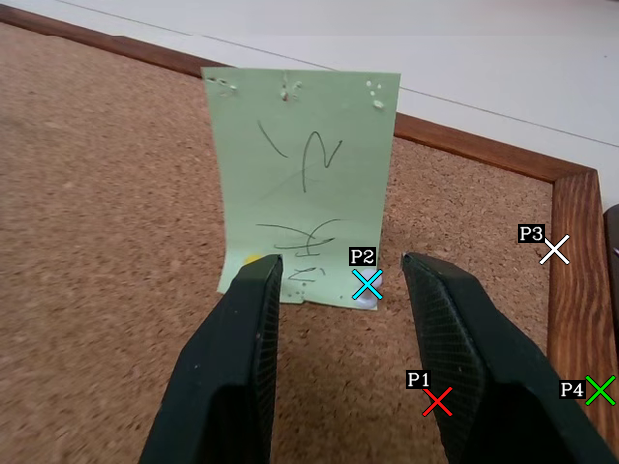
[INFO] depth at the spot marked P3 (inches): 6
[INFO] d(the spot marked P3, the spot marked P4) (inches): 2
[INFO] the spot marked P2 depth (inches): 5
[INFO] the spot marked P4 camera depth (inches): 4
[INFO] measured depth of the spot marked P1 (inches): 3
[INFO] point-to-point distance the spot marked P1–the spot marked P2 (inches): 2
